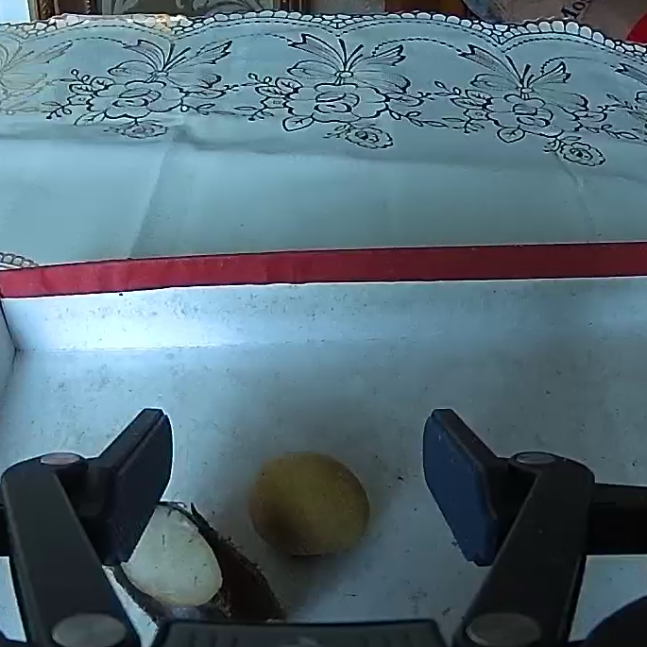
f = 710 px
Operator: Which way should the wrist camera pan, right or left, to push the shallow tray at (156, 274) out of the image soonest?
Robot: Right
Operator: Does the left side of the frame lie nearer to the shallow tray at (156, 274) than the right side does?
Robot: Yes
